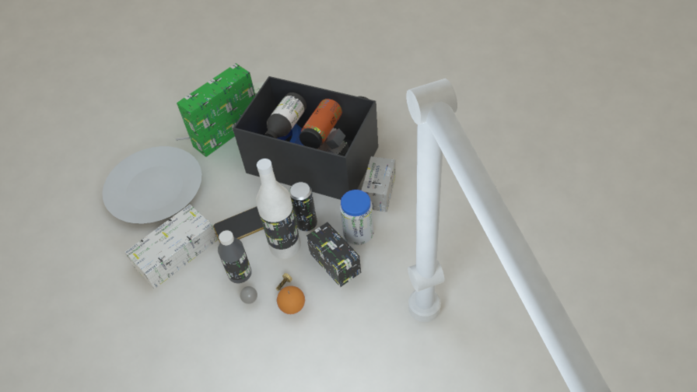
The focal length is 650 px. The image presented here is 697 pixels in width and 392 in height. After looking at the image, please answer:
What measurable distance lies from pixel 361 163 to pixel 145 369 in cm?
69.6

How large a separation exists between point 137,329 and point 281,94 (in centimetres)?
69.8

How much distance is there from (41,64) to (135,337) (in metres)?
1.078

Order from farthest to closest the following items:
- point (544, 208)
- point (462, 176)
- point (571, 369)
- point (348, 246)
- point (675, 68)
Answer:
1. point (675, 68)
2. point (544, 208)
3. point (348, 246)
4. point (462, 176)
5. point (571, 369)

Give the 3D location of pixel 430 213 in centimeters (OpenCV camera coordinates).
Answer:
(14.4, 3.1, 114.0)

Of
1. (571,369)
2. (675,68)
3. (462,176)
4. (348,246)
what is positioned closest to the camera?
(571,369)

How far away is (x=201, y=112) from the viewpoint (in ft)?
5.468

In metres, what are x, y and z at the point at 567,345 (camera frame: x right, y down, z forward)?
(0.261, 0.178, 0.775)

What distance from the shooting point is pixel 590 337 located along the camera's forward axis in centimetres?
137.8

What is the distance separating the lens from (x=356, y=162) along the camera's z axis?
160.0 cm

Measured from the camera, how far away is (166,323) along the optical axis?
1468 mm

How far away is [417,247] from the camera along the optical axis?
1245mm

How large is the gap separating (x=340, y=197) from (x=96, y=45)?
1.044 meters

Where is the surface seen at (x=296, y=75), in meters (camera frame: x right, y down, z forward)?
(-0.155, -0.360, 1.952)

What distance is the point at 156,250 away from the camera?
59.55 inches

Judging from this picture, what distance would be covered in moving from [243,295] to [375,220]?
372 millimetres

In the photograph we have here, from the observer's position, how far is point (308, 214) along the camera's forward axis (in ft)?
5.060

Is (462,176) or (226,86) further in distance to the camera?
(226,86)

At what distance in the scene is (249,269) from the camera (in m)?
1.512

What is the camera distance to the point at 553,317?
2.594 ft

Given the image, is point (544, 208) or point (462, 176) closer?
point (462, 176)

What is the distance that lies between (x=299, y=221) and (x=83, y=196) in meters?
0.604

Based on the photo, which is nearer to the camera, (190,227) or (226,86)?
(190,227)
